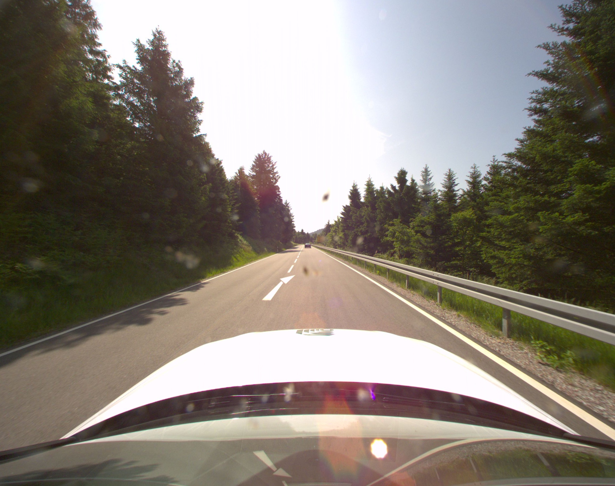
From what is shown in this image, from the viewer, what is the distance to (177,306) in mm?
5991

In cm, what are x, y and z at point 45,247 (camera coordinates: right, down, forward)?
(-923, 21, 798)

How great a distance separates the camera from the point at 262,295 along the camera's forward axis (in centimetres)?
680

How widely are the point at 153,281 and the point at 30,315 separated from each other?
392 centimetres

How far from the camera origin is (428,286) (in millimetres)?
6710

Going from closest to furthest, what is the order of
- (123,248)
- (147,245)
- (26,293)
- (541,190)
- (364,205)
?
(26,293), (541,190), (123,248), (147,245), (364,205)

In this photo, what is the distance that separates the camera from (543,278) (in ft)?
30.3

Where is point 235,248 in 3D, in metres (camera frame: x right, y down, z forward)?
(-8.87, 0.74, 26.67)

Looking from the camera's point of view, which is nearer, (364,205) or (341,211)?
(364,205)

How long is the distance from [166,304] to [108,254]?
5.45m

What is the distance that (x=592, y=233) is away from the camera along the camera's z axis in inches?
282

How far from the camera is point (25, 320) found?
444 cm

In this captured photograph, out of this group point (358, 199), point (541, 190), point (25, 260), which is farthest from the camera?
point (358, 199)

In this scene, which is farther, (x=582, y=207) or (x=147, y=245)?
(x=147, y=245)

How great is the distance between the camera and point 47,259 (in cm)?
716

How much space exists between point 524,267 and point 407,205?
69.0ft

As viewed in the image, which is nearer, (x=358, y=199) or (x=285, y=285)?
(x=285, y=285)

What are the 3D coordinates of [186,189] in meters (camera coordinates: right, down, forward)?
(-7.60, -3.11, 13.90)

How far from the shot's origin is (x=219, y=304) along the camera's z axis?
5.93 m

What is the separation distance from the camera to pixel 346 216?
45273mm

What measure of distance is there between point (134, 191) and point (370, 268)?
44.3ft

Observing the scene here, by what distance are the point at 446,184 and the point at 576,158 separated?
662 inches

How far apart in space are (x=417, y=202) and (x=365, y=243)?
10.0 m
